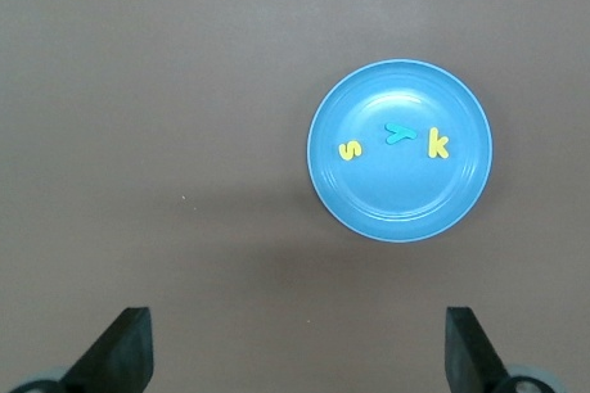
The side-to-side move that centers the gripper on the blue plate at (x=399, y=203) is eighty-four millimetres to the right.
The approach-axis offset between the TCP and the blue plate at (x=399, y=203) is three hundred eighty-six millimetres.
